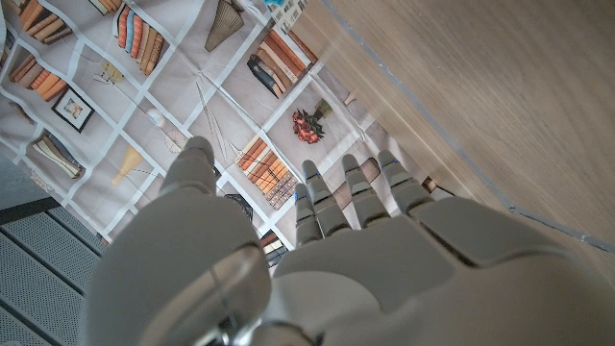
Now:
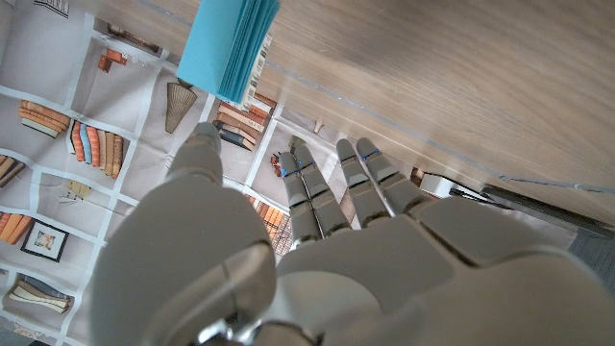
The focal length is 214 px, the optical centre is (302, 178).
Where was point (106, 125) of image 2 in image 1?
[152, 20]
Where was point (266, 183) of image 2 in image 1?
[282, 133]
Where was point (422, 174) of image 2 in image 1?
[434, 186]
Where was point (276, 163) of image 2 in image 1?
[297, 120]
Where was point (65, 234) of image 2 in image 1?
[91, 110]
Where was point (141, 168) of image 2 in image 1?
[172, 76]
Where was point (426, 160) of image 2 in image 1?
[445, 173]
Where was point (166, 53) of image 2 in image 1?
out of view
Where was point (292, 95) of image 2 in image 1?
[338, 54]
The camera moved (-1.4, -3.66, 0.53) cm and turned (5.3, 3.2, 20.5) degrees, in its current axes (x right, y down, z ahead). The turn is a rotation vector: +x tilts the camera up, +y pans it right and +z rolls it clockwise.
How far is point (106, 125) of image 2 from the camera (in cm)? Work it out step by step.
Match in image 1: (152, 20)
Lens distortion: small, but non-square pixels can throw off triangulation
Depth by eye ≈ 56.2 cm
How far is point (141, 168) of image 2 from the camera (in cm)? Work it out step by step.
Match in image 1: (172, 76)
Lens distortion: small, but non-square pixels can throw off triangulation
Depth by eye ≈ 57.9 cm
